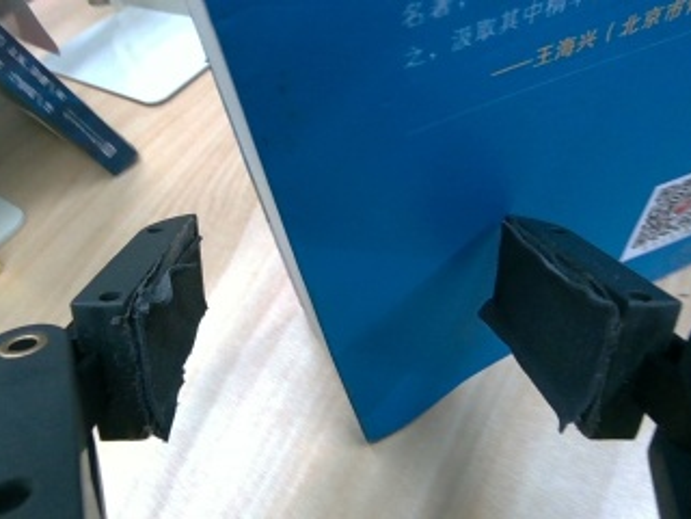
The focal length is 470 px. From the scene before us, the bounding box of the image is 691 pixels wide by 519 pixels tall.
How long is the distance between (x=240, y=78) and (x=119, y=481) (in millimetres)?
121

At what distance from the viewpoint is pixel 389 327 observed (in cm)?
10.8

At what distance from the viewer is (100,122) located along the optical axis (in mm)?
197

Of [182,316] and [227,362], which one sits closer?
[182,316]

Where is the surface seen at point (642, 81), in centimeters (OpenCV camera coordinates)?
(6.1, -3.7, 10.0)

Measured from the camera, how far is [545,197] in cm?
10.0

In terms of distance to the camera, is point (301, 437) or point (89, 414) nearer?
point (89, 414)

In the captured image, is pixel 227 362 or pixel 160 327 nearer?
pixel 160 327

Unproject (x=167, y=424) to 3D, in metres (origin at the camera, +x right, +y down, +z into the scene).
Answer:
(-0.031, 0.029, 0.080)

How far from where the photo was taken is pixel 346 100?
0.247ft

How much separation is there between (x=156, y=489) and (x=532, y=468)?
101 millimetres

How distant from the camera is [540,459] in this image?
0.12 m

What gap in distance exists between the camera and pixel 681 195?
0.13 meters

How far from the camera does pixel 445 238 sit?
101 millimetres

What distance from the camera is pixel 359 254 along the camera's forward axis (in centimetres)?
9.1

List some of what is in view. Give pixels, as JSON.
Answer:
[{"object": "paperback", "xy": [463, 163]}]

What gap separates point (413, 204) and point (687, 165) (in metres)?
0.08
